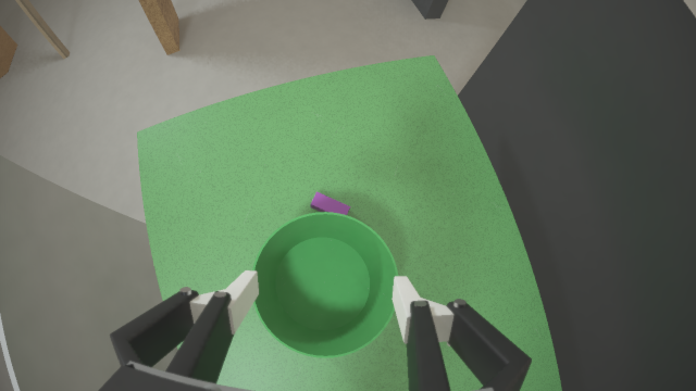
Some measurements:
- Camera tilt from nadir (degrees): 17
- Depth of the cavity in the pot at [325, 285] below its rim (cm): 9.6
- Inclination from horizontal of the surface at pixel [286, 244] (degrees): 82
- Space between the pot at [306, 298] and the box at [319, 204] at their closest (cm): 2.2
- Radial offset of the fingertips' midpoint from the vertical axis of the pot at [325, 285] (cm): 0.8
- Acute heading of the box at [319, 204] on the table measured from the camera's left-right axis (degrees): 23
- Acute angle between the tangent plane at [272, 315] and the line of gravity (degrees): 7
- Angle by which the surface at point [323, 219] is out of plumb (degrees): 8
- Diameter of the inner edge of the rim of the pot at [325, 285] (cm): 15.6
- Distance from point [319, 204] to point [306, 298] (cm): 13.0
